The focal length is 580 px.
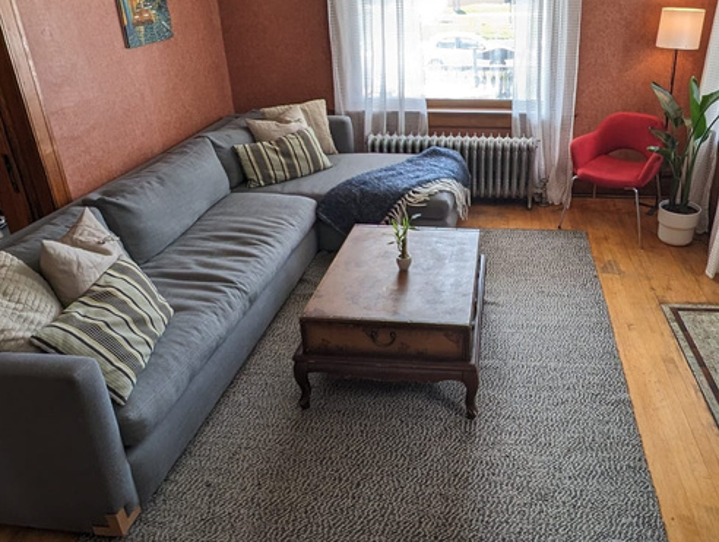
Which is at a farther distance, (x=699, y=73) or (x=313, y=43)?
(x=313, y=43)

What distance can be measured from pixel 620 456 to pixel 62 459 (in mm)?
1856

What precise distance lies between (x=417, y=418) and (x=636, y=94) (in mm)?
2862

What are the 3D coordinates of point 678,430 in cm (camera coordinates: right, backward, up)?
(129, -218, -63)

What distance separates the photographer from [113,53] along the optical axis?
3330 mm

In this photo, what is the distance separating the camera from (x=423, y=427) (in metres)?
2.37

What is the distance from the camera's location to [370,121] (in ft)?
14.1

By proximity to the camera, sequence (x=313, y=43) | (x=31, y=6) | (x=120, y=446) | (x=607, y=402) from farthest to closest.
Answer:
(x=313, y=43), (x=31, y=6), (x=607, y=402), (x=120, y=446)

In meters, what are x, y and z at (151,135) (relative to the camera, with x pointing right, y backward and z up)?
(-1.22, -3.72, 0.86)

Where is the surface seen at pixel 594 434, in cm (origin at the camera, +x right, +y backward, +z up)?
(94, -221, -63)

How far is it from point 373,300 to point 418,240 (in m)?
0.56

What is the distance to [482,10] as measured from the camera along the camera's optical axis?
3841 mm

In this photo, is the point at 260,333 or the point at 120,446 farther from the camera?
the point at 260,333

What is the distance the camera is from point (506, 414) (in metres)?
2.37

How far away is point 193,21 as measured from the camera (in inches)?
159

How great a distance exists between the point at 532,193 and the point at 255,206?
1.99m

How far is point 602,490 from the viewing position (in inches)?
78.7

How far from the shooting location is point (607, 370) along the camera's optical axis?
2.51 meters

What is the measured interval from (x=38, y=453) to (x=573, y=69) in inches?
140

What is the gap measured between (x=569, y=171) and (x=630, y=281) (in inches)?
45.9

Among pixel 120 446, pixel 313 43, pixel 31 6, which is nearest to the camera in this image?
pixel 120 446

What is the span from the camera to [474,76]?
4094 mm

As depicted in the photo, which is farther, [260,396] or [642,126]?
[642,126]
